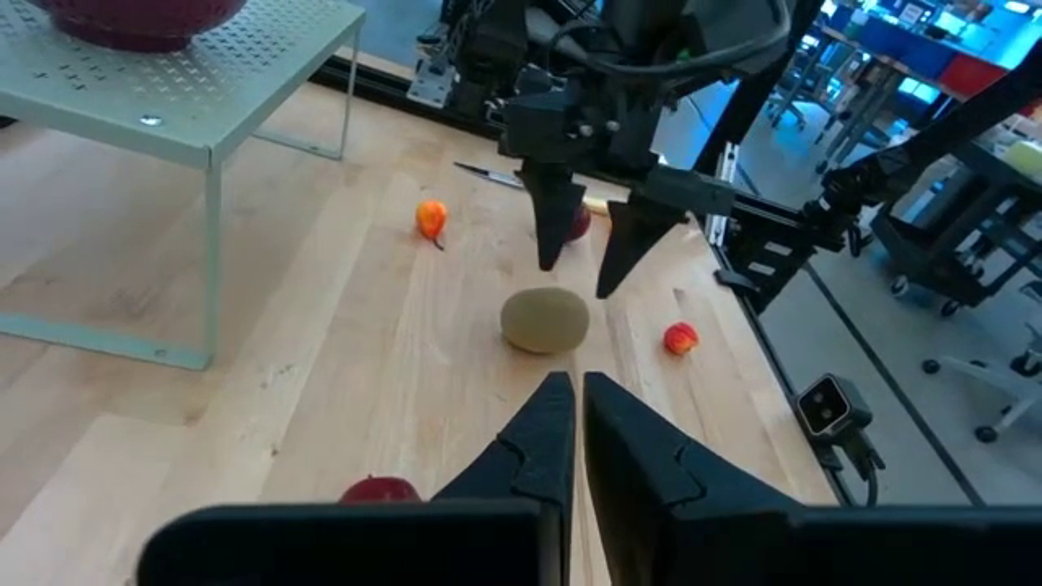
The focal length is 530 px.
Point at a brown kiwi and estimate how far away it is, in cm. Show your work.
Pixel: (544, 316)
Opposite edges: (500, 319), (588, 319)
Size in pixels = 588 - 500 = 88 px
Real size: about 7.1 cm
Depth = focal length * real size / size in pixels = 530 * 7.1 / 88 = 42.8 cm
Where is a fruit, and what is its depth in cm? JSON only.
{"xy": [681, 336], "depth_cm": 49.5}
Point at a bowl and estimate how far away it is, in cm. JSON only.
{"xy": [127, 25], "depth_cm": 25.7}
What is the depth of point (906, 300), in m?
3.223
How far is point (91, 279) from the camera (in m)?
0.349
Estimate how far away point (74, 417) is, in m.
0.280
